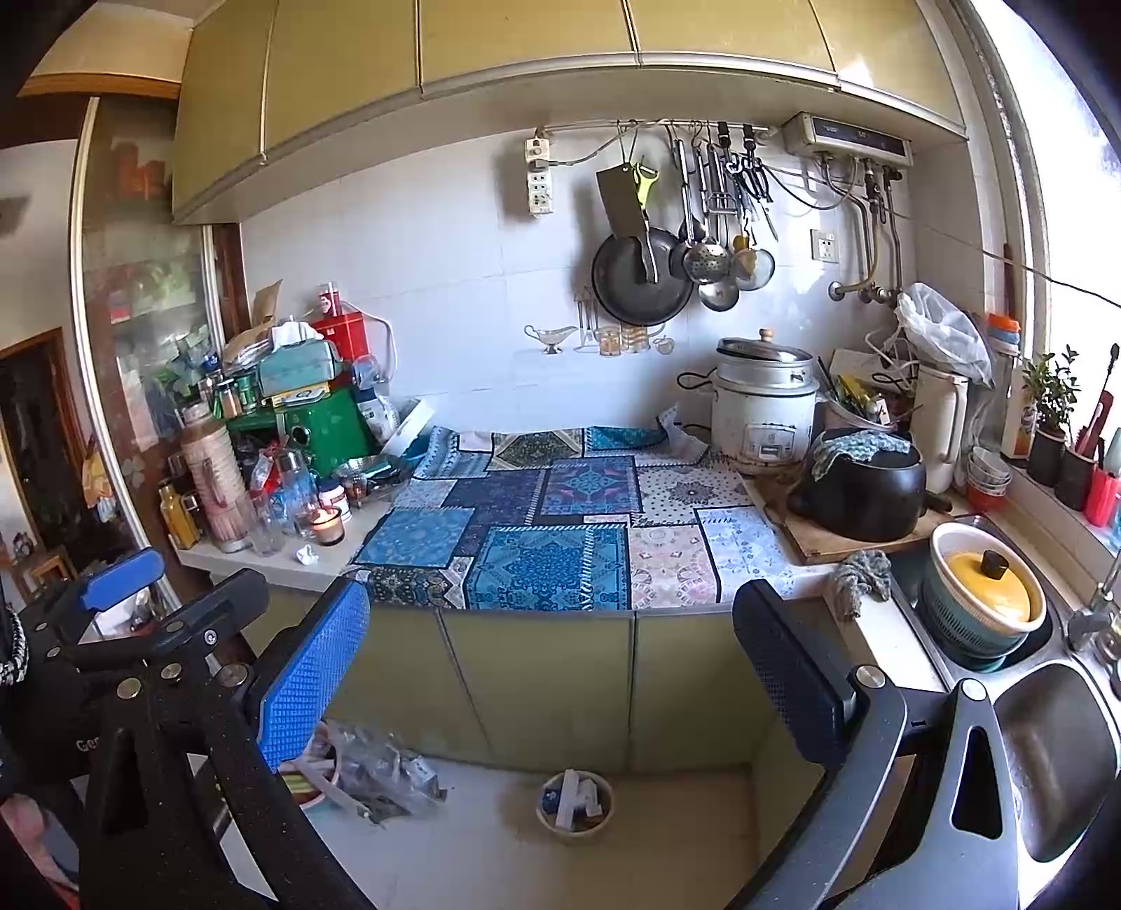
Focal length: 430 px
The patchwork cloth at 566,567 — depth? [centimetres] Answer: 67.0cm
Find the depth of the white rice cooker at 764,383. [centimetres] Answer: 76.6cm
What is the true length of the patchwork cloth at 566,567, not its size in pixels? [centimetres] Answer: 25.1cm
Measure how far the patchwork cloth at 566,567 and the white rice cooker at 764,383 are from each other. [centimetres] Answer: 51.9cm
